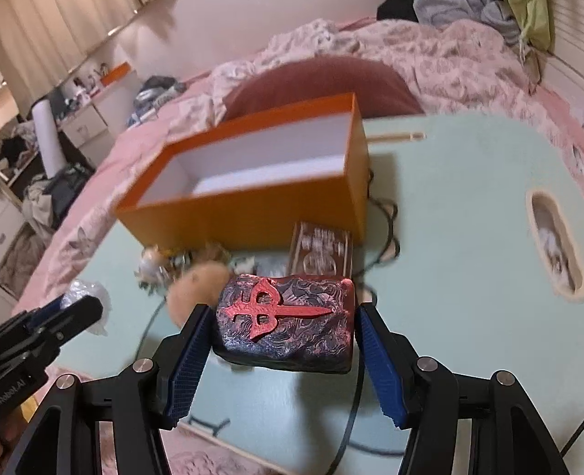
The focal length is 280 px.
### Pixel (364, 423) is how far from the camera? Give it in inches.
Somewhere near 4.9 in.

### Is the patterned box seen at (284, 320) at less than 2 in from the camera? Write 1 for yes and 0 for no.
0

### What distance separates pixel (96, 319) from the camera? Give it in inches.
That's 5.8 in.

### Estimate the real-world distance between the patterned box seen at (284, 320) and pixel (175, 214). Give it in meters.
It comes to 0.163 m.

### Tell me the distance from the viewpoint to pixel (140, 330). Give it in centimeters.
I'd estimate 22.1 cm.

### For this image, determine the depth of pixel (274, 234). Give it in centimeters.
I'd say 21.8 cm.

